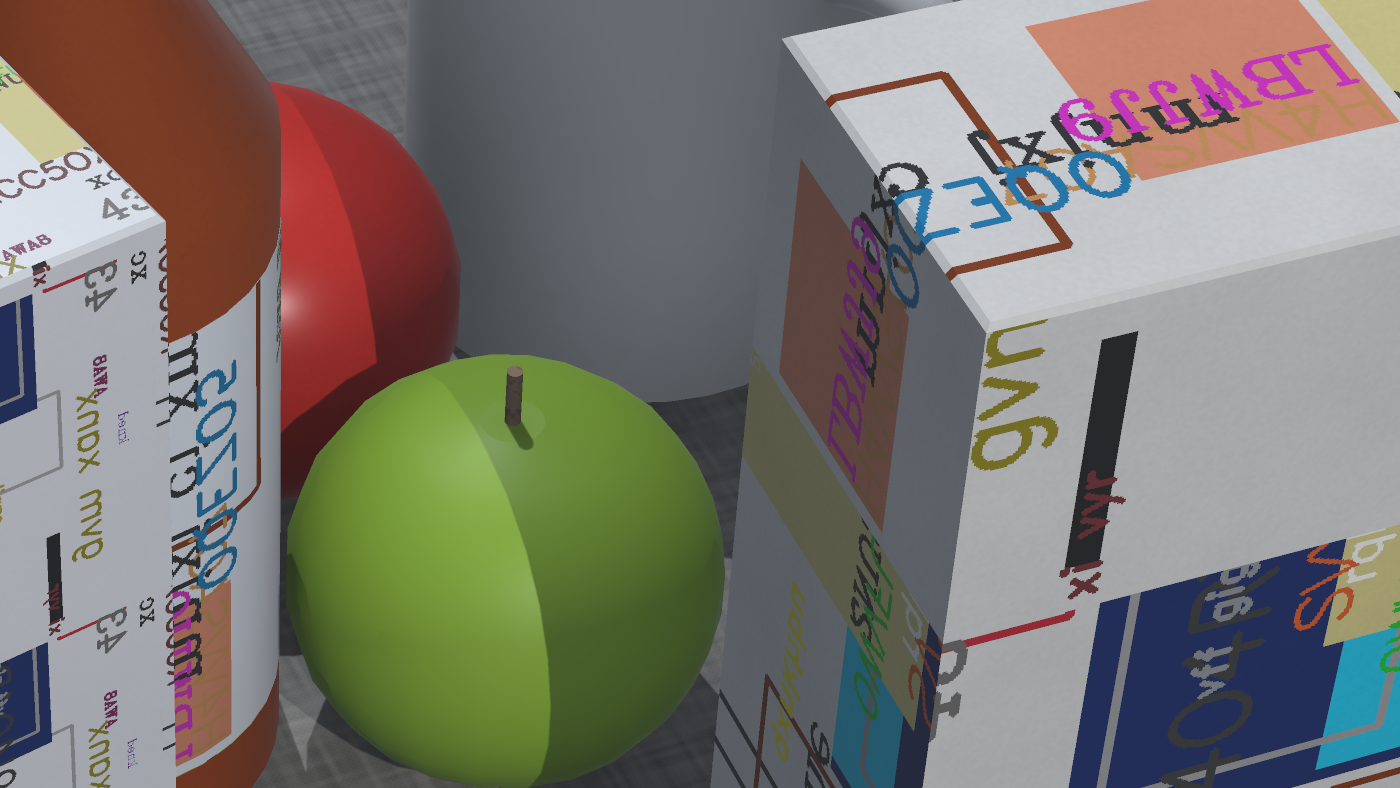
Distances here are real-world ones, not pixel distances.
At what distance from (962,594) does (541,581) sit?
0.532 ft

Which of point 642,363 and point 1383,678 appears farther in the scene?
point 642,363

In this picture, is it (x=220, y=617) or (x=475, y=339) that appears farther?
(x=475, y=339)

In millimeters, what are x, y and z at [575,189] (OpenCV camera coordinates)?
(-21, -35, 771)

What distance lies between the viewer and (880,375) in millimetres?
539

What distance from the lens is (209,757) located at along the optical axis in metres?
0.71

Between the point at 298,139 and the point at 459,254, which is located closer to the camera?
the point at 298,139

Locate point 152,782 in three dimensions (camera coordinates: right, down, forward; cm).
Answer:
(-7.6, 5.4, 63.1)

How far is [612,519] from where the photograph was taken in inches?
27.30

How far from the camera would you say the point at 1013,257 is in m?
0.52

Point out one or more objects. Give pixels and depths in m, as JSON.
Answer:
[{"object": "mug", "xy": [608, 173], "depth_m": 0.767}]

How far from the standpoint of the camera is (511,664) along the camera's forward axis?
689 millimetres

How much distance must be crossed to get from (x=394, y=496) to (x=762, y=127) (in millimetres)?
111

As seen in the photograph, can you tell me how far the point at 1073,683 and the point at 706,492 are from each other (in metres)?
0.17

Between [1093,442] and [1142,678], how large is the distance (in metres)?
0.04

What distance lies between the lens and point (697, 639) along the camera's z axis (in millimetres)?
709

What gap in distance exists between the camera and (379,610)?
2.271 ft

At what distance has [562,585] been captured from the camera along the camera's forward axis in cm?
68.9
